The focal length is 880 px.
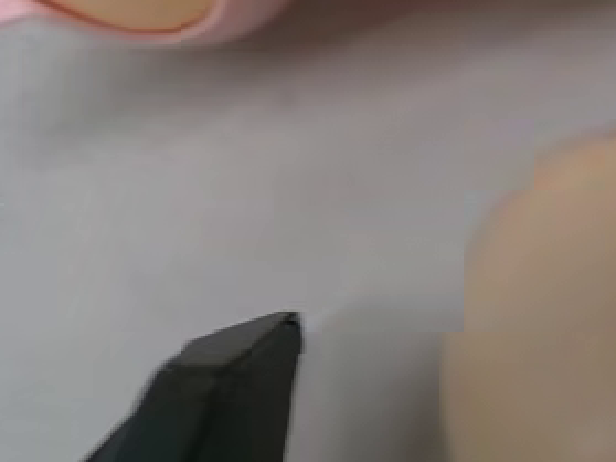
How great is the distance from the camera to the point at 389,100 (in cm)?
11.6

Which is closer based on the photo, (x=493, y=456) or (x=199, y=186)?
(x=493, y=456)

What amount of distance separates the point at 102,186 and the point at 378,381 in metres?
0.049

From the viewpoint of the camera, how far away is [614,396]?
0.228 feet

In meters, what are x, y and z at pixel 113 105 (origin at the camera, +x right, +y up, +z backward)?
(-0.027, 0.017, -0.130)

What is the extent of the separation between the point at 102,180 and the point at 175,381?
0.051 m

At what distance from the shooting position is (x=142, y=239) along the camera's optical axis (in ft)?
0.387

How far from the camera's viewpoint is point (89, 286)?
4.61 inches

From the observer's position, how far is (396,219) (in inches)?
4.26

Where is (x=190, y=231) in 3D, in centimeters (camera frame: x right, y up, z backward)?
(-1.5, 0.0, -11.6)

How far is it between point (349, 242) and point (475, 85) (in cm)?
2.7

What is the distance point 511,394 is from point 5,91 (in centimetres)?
9.3

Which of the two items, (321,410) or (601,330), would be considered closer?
(601,330)

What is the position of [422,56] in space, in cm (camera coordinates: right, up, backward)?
(1.5, 2.3, -11.8)

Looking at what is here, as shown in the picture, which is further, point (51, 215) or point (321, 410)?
point (51, 215)

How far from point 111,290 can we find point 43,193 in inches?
0.77

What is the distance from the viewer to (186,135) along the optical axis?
0.123 meters

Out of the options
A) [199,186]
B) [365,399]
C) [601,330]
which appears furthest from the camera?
[199,186]

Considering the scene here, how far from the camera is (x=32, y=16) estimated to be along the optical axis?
0.351ft

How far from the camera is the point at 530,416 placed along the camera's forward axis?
0.241 feet

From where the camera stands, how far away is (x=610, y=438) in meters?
0.069

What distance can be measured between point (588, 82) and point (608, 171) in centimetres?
3.3

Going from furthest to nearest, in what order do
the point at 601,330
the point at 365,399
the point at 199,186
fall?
the point at 199,186
the point at 365,399
the point at 601,330
